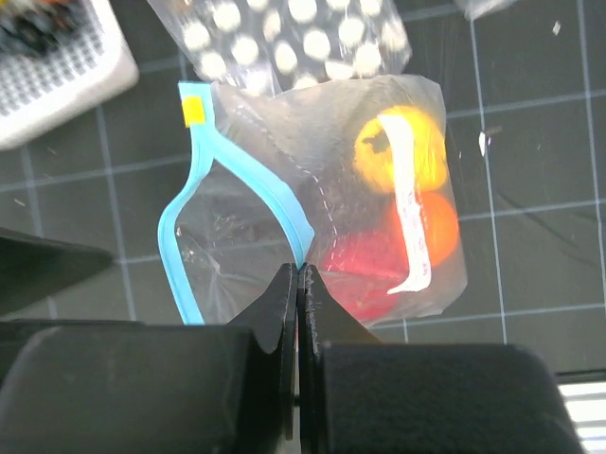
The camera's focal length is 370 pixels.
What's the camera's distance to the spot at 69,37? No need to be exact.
Its depth is about 0.41 metres.
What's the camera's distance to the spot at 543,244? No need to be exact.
Its depth is about 0.39 metres.
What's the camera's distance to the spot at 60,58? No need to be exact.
Its depth is about 0.42 metres.
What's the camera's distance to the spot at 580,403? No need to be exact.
Its depth is about 0.39 metres.
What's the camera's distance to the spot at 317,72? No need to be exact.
Its depth is about 0.39 metres.
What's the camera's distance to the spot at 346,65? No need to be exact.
Its depth is about 0.39 metres.
